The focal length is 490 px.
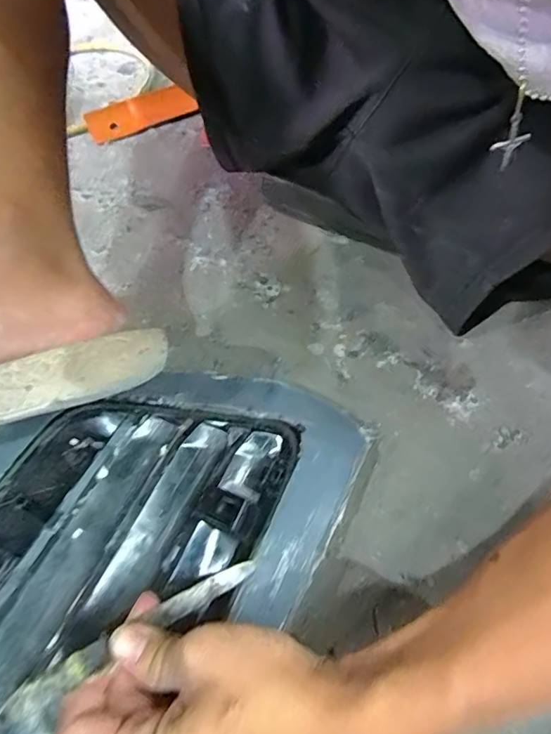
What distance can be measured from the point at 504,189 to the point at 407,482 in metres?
0.22

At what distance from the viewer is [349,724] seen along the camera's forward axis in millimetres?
202

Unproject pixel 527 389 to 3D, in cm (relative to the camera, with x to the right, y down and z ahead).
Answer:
(20.3, 1.8, 38.8)

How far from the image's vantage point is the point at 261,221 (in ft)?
1.65

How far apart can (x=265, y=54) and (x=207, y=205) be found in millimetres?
173

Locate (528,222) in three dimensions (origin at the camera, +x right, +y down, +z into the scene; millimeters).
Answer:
(175, -101, 332)

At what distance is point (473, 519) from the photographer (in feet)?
1.12

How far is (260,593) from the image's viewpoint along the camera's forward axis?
12.06 inches

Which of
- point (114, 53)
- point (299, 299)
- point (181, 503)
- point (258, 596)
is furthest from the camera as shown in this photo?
point (114, 53)

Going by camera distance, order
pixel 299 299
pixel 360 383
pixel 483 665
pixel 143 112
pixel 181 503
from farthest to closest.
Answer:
pixel 143 112, pixel 299 299, pixel 360 383, pixel 181 503, pixel 483 665

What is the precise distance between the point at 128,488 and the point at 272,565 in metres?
0.12

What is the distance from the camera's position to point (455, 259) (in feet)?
1.24

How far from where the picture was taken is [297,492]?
13.20 inches

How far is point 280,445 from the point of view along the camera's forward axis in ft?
1.16

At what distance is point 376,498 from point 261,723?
0.578 ft

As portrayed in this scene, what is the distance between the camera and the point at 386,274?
17.85 inches

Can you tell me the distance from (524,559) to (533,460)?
6.54 inches

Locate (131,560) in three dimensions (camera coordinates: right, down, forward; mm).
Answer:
(-92, 124, 322)

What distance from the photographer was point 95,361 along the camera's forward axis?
0.31m

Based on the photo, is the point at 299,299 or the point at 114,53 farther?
the point at 114,53

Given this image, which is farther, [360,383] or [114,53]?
[114,53]

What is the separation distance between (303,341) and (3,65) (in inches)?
11.38
